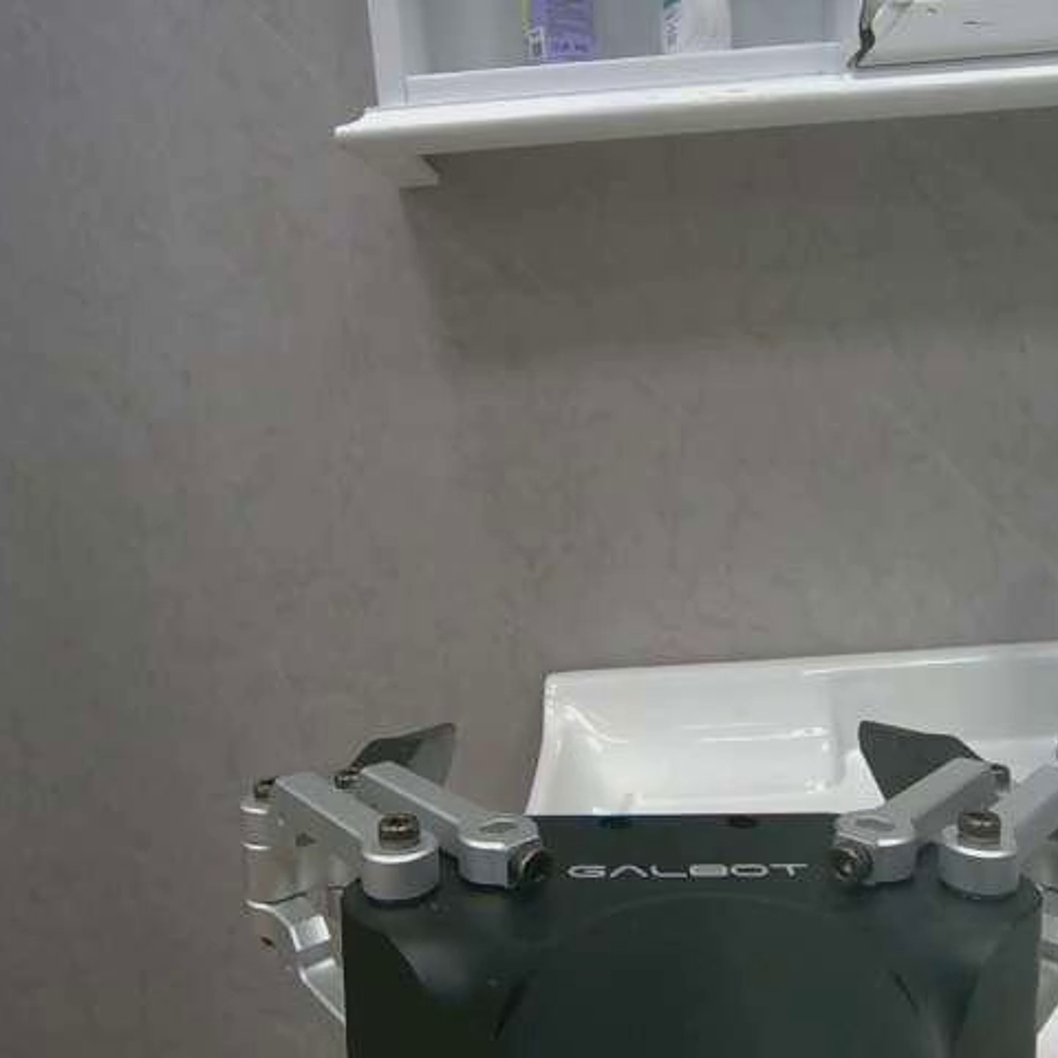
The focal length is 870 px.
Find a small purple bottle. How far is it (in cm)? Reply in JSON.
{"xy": [569, 45], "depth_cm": 51.3}
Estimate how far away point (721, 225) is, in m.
0.60
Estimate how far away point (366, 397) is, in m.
0.64
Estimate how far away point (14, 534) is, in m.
0.67
